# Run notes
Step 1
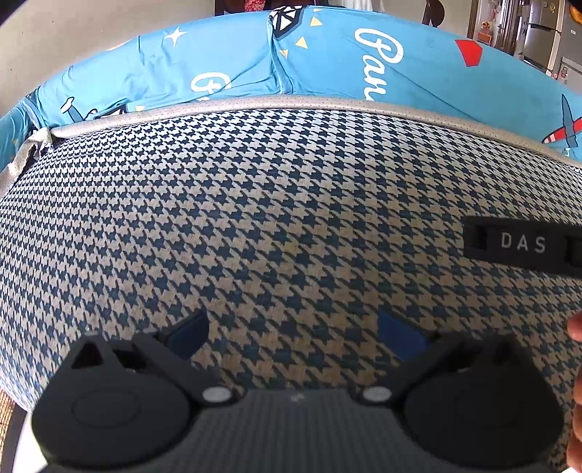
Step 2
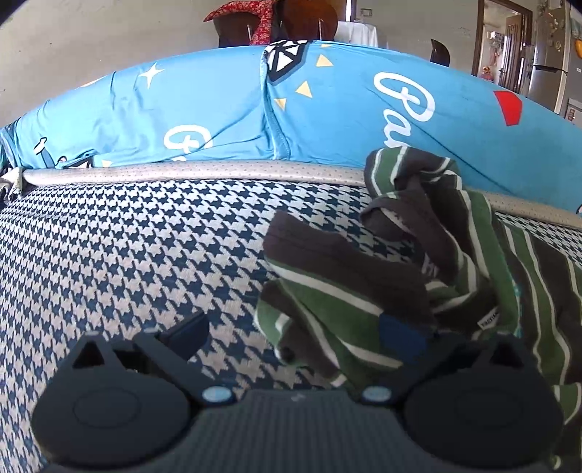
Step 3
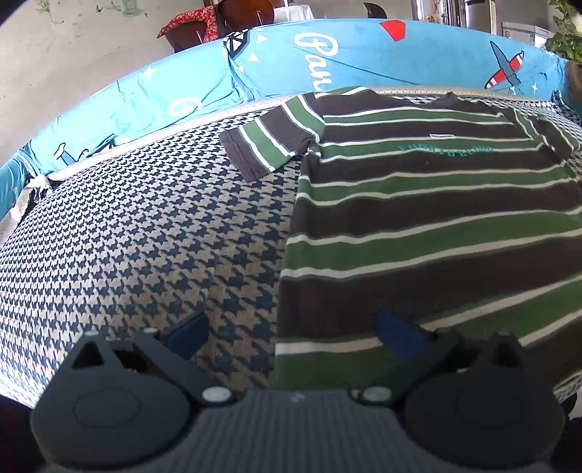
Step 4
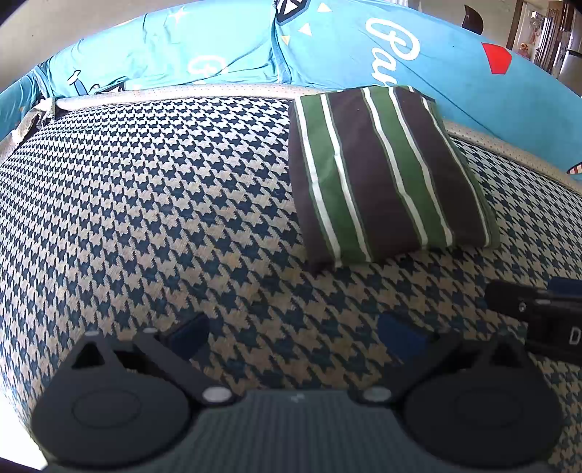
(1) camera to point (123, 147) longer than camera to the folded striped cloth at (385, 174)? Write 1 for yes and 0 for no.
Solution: 1
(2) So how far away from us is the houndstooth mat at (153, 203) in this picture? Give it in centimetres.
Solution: 24.3
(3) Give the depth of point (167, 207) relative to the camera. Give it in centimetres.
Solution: 23.9
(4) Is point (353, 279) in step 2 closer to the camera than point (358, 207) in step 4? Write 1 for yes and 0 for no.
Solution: 1
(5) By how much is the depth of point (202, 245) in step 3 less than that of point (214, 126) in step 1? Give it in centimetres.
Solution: 12.6
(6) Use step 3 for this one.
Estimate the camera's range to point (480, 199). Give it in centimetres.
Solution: 21.1
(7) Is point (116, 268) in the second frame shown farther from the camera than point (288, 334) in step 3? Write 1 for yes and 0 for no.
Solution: 1
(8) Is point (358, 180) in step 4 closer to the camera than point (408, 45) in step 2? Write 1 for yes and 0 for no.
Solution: 1
